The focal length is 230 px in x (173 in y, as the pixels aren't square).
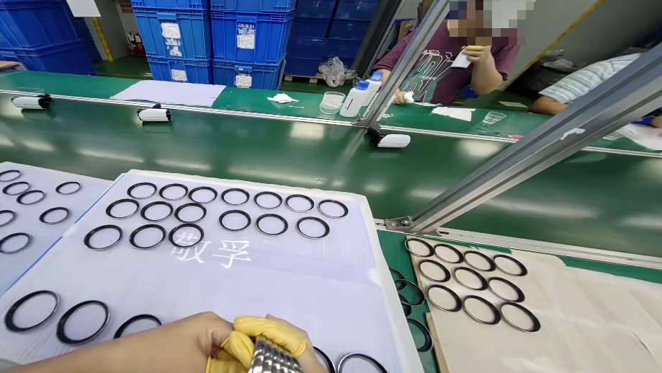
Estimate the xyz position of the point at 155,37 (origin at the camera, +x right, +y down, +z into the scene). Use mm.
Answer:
(-938, -1126, 1020)

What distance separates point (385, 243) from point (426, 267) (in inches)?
3.47

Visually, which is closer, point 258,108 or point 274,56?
point 258,108

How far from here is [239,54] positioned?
122.6cm

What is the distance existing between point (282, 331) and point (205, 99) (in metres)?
1.250

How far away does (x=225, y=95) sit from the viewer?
3.444 feet

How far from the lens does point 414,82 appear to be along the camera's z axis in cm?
147.5

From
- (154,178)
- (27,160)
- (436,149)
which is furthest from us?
(436,149)

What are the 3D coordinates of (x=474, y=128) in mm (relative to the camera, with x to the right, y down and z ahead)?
(614, -361, 1406)

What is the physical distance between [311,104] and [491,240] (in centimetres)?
93.9

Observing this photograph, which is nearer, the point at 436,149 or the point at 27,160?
the point at 27,160

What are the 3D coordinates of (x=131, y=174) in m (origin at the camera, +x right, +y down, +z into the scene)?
(-0.401, -0.034, 0.364)

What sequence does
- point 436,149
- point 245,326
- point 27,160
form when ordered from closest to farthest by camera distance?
point 245,326 → point 27,160 → point 436,149

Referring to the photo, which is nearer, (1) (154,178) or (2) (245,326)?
(2) (245,326)

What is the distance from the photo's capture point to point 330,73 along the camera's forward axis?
365.7 cm

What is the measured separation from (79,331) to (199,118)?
179.8 centimetres

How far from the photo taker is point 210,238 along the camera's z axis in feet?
1.064

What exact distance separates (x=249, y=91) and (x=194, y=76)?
490 mm

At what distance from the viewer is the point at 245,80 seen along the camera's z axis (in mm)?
1366

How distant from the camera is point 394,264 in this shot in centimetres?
55.3

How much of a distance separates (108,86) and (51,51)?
63.6 centimetres

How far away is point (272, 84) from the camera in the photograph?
4.837 ft

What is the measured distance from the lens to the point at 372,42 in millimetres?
3985
